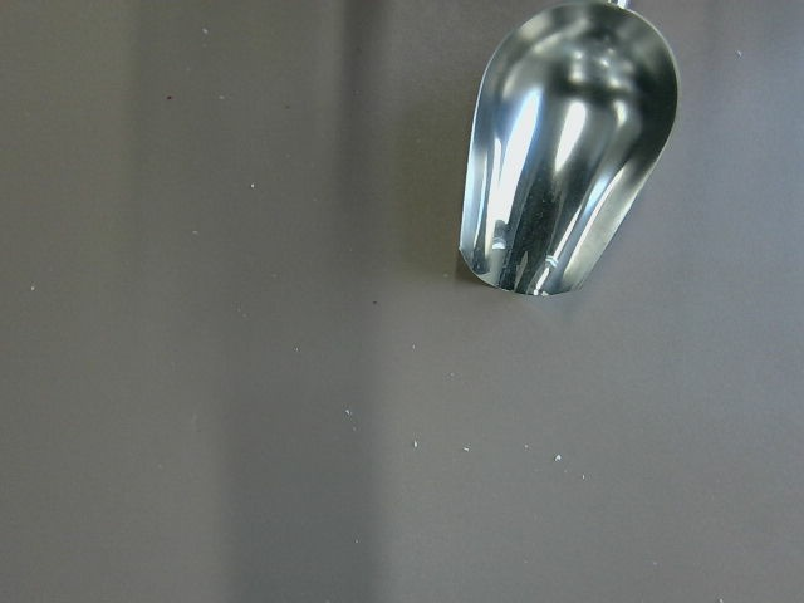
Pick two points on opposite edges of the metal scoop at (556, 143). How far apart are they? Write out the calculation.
Real size ≈ 9.3 cm
Edges: (472, 125), (653, 165)
Size in pixels = √((653 − 472)² + (165 − 125)²) = 185 px
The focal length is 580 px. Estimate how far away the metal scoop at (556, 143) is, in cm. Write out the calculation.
Depth = focal length × real size ÷ size in pixels = 580 × 9.3 ÷ 185 = 29.2 cm
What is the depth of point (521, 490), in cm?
32.9
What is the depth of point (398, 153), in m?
0.329
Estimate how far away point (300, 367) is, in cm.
33.3
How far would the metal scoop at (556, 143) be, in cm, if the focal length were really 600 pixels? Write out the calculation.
Depth = focal length × real size ÷ size in pixels = 600 × 9.3 ÷ 185 = 30.2 cm
